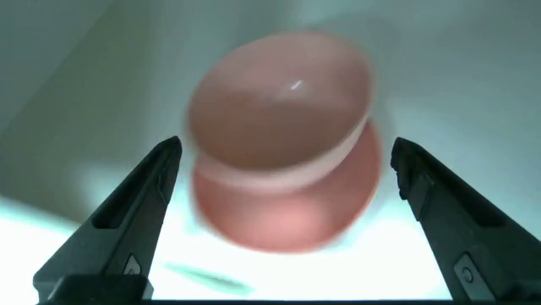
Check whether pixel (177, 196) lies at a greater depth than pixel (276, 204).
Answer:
Yep.
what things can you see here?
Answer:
there's a pink bowl, a reddish-pink plate under it, and a pale surface, with two black gripper fingers at the sides.
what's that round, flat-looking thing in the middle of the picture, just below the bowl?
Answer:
it looks like a reddish-pink plate.
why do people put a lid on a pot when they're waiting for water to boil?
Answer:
the lid traps heat and steam, so the water boils faster.
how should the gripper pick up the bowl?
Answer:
lower one finger inside the bowl and one outside, then pinch the rim gently and lift it straight up.
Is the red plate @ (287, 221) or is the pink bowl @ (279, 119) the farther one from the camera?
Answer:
pink bowl
